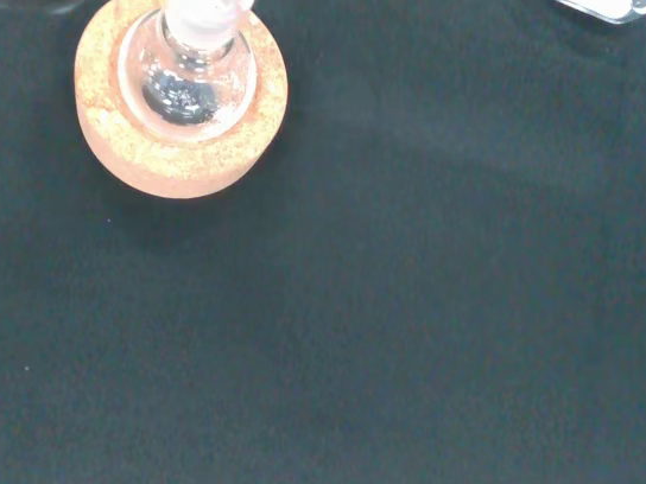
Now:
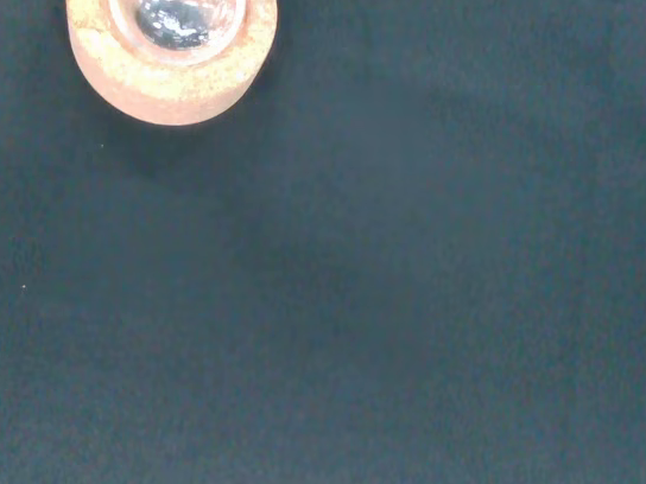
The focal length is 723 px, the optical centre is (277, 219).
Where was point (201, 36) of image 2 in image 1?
[211, 112]
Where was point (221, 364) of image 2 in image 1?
[229, 446]
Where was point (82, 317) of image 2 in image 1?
[87, 399]
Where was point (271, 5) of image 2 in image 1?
[281, 80]
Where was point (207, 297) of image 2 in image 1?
[215, 375]
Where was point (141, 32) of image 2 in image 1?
[151, 109]
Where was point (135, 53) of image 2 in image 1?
[145, 131]
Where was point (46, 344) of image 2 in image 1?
[50, 428]
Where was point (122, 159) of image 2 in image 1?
[129, 234]
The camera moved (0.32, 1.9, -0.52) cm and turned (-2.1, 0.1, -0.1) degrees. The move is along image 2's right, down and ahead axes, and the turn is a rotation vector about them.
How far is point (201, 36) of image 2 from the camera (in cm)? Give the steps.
Match in image 1: (211, 112)
Lens distortion: small
With the camera's turn undone = (211, 112) rotated by (2.1, -0.1, 0.1) degrees = (210, 85)
Parallax in y = 85 - 36 = 49 px
Pixels from centre = 85 - 219 = -134 px
Depth = (focal length * move down - pixels from centre * move ahead) / parallax = (723 * 1.9 - (-134) * (-0.52)) / 49 = (1373.7 - 69.68) / 49 = 1304.02 / 49 = 26.6 cm
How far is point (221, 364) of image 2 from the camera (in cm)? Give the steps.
Match in image 1: (229, 446)
Lens distortion: small
With the camera's turn undone = (229, 446) rotated by (2.1, -0.1, 0.1) degrees = (228, 417)
Parallax in y = 417 - 364 = 53 px
Pixels from centre = 417 - 219 = 198 px
Depth = (focal length * move down - pixels from centre * move ahead) / parallax = (723 * 1.9 - 198 * (-0.52)) / 53 = (1373.7 - (-102.96)) / 53 = 1476.66 / 53 = 27.9 cm
